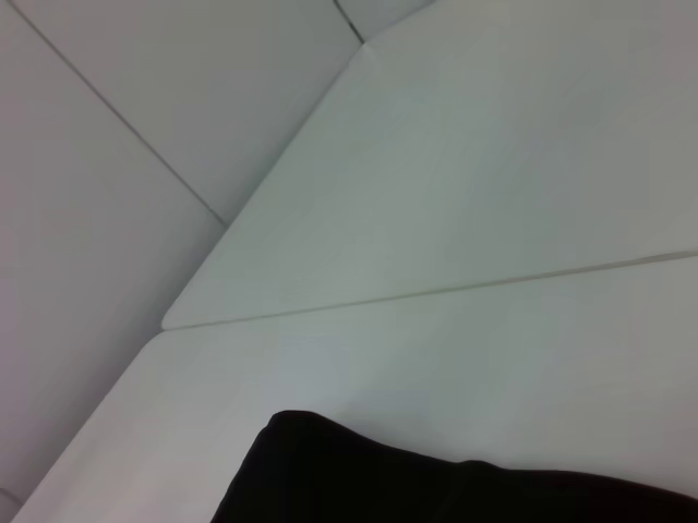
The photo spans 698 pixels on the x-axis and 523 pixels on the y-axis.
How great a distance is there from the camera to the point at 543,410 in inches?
12.79

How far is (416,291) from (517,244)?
79 millimetres

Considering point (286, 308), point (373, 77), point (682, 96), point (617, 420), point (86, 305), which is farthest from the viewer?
point (373, 77)

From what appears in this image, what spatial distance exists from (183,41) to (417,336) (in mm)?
589

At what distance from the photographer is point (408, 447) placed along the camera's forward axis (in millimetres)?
366

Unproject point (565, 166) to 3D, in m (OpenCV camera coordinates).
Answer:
(0.146, -0.068, 0.463)

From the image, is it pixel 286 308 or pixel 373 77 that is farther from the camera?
pixel 373 77

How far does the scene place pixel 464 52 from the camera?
75.1cm

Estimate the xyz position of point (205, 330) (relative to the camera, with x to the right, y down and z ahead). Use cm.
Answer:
(-14.9, 6.7, 65.9)

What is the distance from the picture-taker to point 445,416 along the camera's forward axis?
14.31 inches

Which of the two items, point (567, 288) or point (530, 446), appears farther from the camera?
point (567, 288)

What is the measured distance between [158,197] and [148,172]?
32 millimetres

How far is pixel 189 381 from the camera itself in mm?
599

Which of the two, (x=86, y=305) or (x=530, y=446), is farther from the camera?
(x=86, y=305)

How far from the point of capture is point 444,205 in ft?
1.75

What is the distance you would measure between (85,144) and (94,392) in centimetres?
28.3

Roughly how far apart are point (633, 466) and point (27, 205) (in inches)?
25.93

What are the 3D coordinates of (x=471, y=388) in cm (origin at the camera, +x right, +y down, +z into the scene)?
(6.4, 6.9, 36.6)

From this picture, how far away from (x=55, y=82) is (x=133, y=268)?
225 mm

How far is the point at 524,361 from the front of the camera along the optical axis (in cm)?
35.6

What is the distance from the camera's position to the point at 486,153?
54.8 cm

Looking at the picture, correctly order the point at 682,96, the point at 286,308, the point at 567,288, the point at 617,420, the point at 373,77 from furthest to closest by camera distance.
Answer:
the point at 373,77
the point at 286,308
the point at 682,96
the point at 567,288
the point at 617,420

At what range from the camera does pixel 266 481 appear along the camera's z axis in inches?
15.57
